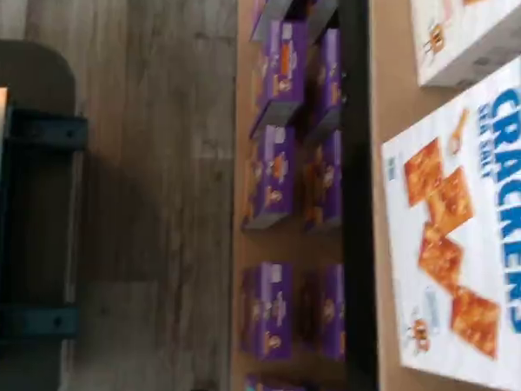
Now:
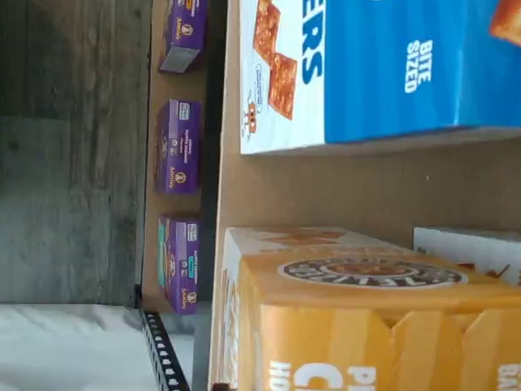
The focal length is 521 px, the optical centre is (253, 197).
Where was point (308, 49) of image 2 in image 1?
[519, 299]
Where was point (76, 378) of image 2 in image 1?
out of view
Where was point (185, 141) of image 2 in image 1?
[278, 303]
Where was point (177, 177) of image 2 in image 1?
[271, 342]
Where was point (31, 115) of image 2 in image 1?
[121, 279]
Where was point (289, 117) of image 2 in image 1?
[490, 357]
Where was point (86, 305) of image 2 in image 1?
out of view
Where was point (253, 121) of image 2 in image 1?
[423, 339]
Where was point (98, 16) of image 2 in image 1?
[183, 183]
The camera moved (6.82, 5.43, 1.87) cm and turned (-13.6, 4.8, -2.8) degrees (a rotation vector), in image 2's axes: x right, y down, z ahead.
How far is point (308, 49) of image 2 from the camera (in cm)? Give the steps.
Match in image 1: (519, 299)
Lens distortion: small
Without the rotation = (519, 299) rotated by (13.6, -4.8, 2.8) degrees = (459, 184)
Disparity in x = 459 − 308 = 151 px
Pixels from centre = 459 − 253 = 206 px
Depth = (focal length × move right − pixels from centre × move ahead) / disparity = (521 × 6.82 − 206 × 1.87) / 151 = (3553.22 − 385.22) / 151 = 3168 / 151 = 21.0 cm
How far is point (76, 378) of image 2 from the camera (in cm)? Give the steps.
Match in image 1: out of view, so can't triangulate
Depth ≈ 93.8 cm
